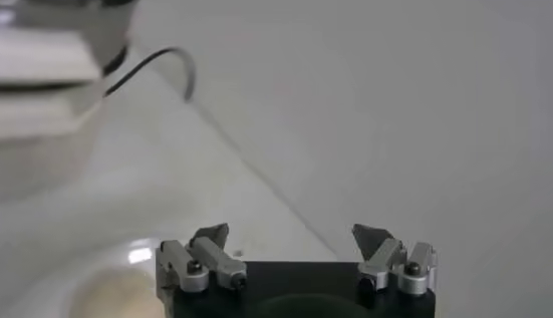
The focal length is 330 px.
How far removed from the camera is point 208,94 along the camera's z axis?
1.578 feet

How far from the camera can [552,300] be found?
364 mm

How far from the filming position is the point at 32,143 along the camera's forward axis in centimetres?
32.4

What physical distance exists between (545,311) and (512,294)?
1.25 inches

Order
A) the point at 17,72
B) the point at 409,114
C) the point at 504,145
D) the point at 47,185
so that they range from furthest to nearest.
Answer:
the point at 409,114 → the point at 504,145 → the point at 47,185 → the point at 17,72

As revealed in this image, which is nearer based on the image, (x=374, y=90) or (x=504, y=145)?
(x=504, y=145)

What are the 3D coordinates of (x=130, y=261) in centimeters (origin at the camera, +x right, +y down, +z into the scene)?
(-13.9, 9.7, 31.4)

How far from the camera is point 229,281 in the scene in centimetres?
14.4

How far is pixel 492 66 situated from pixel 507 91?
0.108 ft

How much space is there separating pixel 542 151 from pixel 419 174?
13.5 cm

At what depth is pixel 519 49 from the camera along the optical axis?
0.34 m

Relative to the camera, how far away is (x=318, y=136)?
46.8 centimetres

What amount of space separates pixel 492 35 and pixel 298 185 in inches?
11.61

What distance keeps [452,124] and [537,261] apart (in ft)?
0.58

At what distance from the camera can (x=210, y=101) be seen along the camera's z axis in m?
0.48

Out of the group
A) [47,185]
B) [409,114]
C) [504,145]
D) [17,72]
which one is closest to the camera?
[17,72]

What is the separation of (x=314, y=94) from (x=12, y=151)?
345 mm

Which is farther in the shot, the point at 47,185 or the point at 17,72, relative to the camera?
the point at 47,185

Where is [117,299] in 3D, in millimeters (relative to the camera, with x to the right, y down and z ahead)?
(-141, 125, 293)

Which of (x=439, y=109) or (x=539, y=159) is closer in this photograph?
(x=539, y=159)

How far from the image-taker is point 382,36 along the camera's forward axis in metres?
0.41

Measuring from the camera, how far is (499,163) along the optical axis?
0.38 metres

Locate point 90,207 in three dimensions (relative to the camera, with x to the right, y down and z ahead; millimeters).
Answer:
(-182, 47, 321)
